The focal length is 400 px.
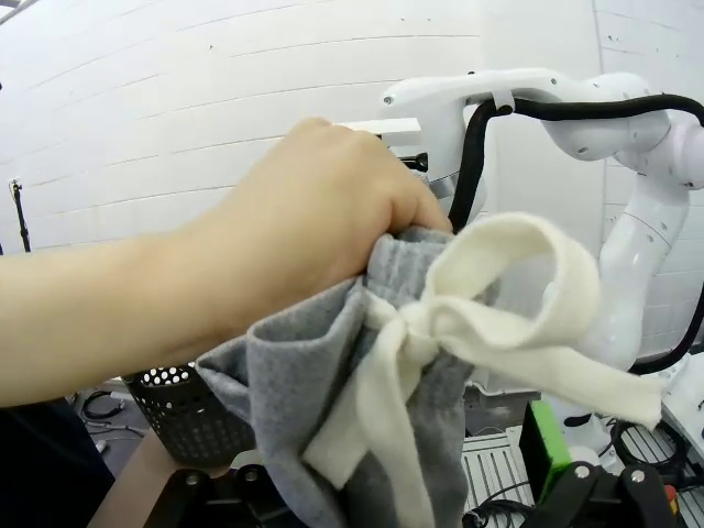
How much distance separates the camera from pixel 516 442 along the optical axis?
30.13 inches

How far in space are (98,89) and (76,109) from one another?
17.9cm

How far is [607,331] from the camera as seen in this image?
21.01 inches

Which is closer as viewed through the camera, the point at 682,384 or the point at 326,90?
the point at 682,384

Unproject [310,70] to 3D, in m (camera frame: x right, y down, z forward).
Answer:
(-0.177, -0.870, 1.601)

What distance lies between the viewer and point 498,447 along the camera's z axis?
773 mm

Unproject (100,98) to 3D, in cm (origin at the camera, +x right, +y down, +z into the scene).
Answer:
(-128.5, -87.3, 162.7)

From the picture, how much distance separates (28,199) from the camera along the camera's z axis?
71.03 inches

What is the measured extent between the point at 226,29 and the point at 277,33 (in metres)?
0.252

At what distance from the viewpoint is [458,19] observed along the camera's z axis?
1470mm

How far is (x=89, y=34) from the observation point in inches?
59.07

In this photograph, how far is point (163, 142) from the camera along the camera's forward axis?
1.700 metres

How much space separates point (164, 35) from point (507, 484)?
84.51 inches

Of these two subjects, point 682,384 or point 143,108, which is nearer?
point 682,384

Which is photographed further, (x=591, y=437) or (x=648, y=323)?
(x=648, y=323)

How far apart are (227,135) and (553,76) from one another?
1576 mm

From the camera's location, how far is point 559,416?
2.053 feet
